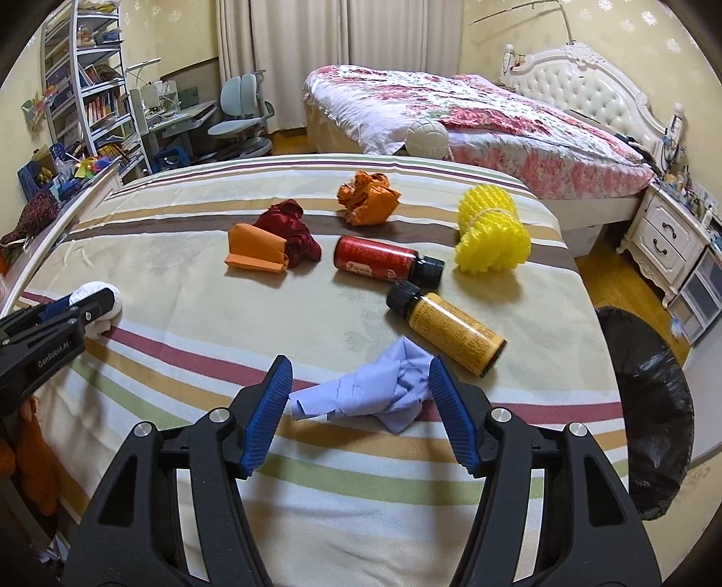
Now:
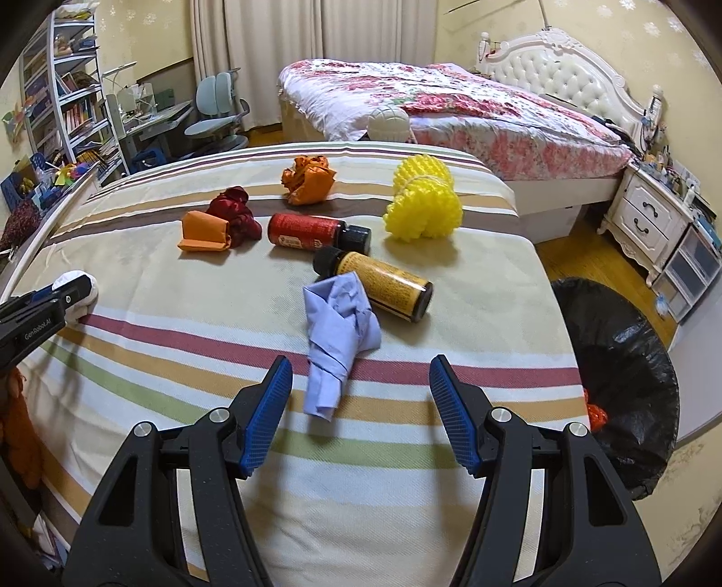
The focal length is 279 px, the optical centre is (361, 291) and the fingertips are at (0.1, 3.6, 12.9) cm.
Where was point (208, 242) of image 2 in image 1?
[263, 261]
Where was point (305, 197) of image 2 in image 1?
[367, 218]
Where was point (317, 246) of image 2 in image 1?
[390, 276]
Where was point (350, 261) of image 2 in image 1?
[428, 304]
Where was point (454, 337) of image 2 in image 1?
[525, 377]
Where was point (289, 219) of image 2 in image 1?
[360, 244]
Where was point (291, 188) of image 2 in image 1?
[349, 206]
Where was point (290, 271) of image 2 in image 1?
[361, 302]
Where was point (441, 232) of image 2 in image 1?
[505, 266]
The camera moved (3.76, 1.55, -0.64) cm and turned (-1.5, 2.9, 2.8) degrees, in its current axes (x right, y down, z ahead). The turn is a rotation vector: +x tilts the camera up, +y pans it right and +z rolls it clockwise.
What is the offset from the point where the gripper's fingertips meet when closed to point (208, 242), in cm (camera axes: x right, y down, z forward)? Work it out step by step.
Same point in image 1: (263, 261)
Lens distortion: too large to triangulate
Depth by eye ≈ 18.9 cm
Right of the camera ≈ -11.8 cm
Down from the camera ≈ -3.8 cm
From the fingertips = (right, down, depth) - fingertips = (-11.8, -3.8, 18.9) - (0.1, 3.6, 12.9) = (-11.9, -7.4, 6.0) cm
Between the fingers? no
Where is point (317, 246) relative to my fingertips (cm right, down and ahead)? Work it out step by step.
Same point in image 1: (390, 276)
Lens distortion: small
With the camera's turn undone = (390, 276) rotated by (1.5, -2.9, -2.8) degrees = (375, 268)
Disparity in x = 375 - 317 = 58 px
Pixels from centre = 375 - 361 = 14 px
Depth = (focal length × move right - pixels from centre × move ahead) / disparity = (279 × 3.76 - 14 × (-0.64)) / 58 = (1049.04 - (-8.96)) / 58 = 1058 / 58 = 18.2 cm
Right of the camera = (x - centre x) × depth / focal length = (317 - 361) × 18.2 / 279 = -2.9 cm
Down from the camera = (y - centre y) × depth / focal length = (246 - 291) × 18.2 / 279 = -2.9 cm
From the fingertips = (right, down, depth) - fingertips = (-2.9, -2.9, 18.2) - (0.1, 3.6, 12.9) = (-3.0, -6.5, 5.3) cm
Between the fingers? no
